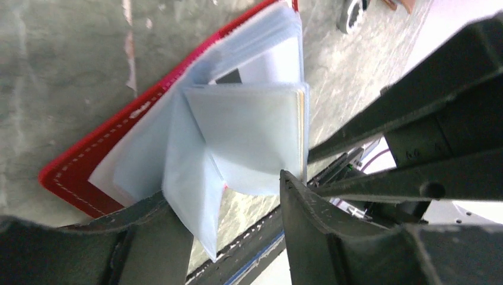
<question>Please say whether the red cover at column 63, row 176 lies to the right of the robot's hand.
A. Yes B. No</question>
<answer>B</answer>
